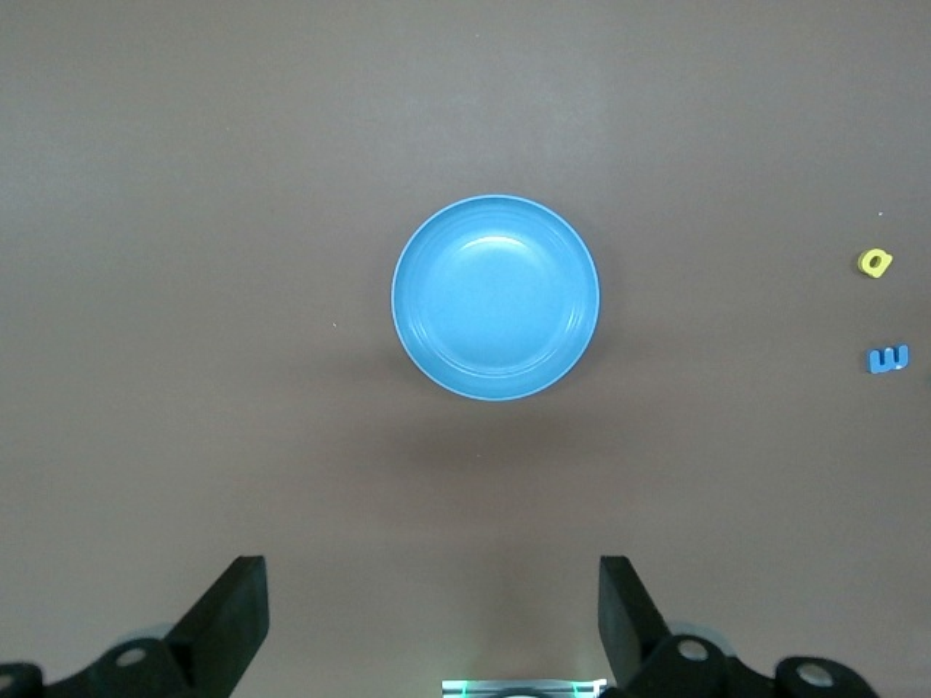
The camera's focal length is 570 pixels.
> Question for the scene: gripper goes 560 mm ahead in its facing direction — is the blue plate @ (496, 279) still beyond it?
no
> hmm, the blue plate @ (496, 279)... left of my hand or right? Answer in a sentence.
I'm going with right.
> In its own camera frame, must the tool tip rise or drop to point straight at the blue plate @ (496, 279)? Tell me briefly.
Up, in the camera frame.
